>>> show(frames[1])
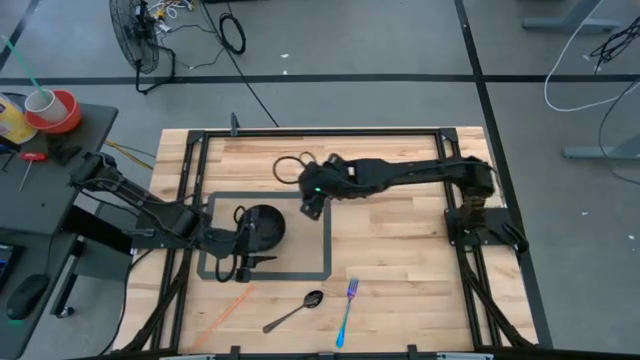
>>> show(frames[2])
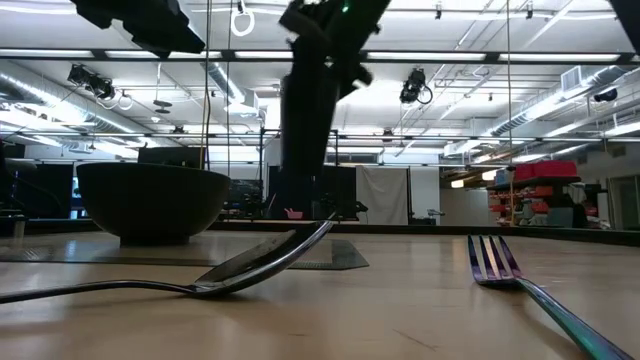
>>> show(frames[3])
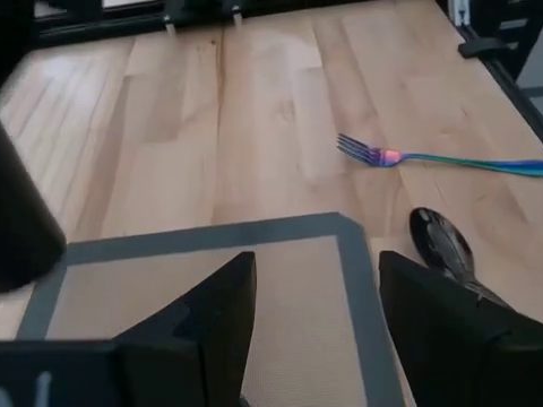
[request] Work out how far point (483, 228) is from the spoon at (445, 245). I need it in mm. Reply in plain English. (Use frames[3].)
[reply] Estimated: 56 millimeters.
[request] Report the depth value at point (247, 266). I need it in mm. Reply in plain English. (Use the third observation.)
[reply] 95 millimeters, roughly.
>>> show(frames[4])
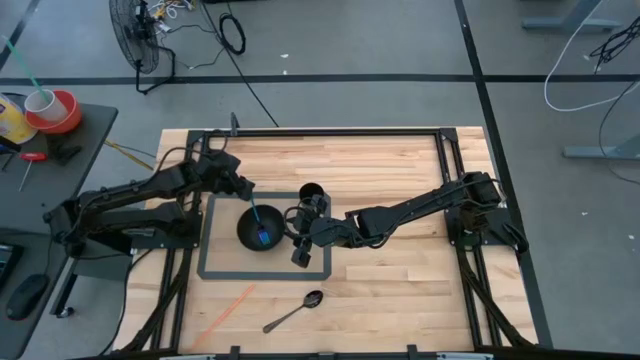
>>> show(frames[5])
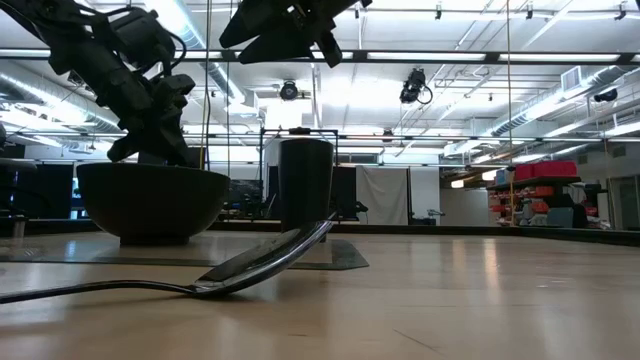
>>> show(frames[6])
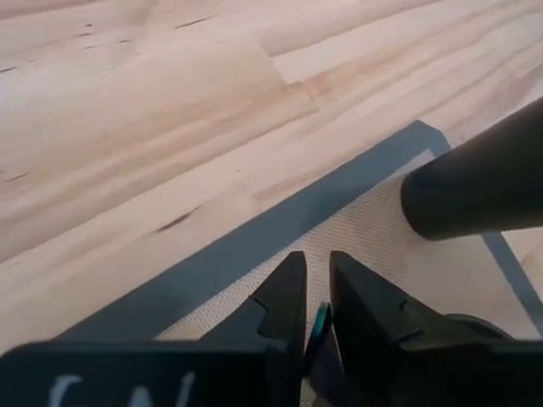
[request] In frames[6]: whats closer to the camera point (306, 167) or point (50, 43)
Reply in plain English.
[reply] It looks like point (50, 43) is nearer.
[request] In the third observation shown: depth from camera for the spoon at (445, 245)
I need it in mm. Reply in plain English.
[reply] Close to 282 millimeters.
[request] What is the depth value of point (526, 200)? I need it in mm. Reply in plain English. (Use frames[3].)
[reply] Close to 321 millimeters.
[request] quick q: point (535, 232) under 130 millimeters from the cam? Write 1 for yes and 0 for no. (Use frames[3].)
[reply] 0
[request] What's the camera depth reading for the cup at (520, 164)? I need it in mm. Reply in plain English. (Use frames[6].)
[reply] The camera is 189 millimeters from the cup at (520, 164).
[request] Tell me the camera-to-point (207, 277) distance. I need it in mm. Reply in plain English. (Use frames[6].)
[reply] Roughly 202 millimeters from the viewpoint.
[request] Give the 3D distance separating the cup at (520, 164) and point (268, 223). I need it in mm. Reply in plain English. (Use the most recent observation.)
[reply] Roughly 144 millimeters.
